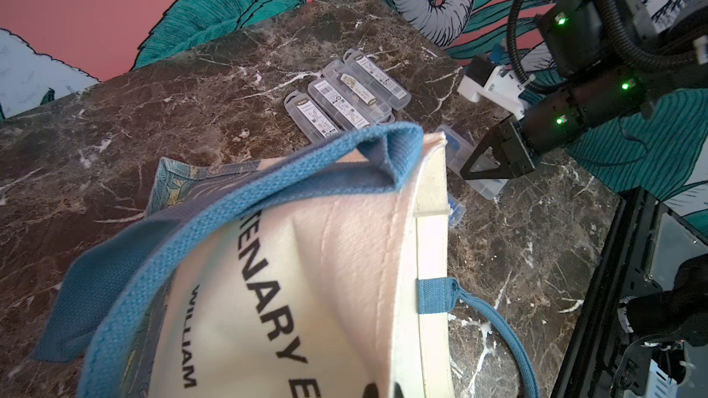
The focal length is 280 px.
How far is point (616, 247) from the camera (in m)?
0.491
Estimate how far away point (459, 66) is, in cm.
62.2
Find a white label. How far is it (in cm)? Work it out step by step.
Position in the image: (369, 65)
Endpoints: (360, 58), (403, 96)
Size in pixels = sqrt((403 - 360)^2 + (96 - 58)^2) = 57 px
True size: about 10.6 cm
Distance = focal length * true size / size in pixels = 280 * 10.6 / 57 = 52.1 cm
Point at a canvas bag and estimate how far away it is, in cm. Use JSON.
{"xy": [366, 213], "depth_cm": 10.1}
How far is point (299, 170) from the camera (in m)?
0.107
